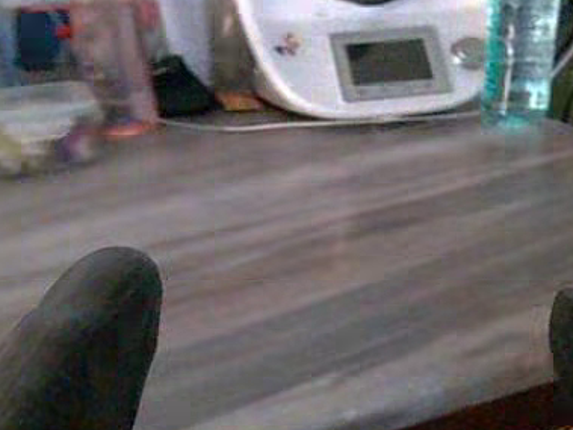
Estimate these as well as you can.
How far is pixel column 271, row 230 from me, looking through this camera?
415 mm
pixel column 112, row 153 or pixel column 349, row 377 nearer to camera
pixel column 349, row 377
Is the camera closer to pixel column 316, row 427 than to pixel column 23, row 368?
no
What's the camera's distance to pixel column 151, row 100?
712 mm
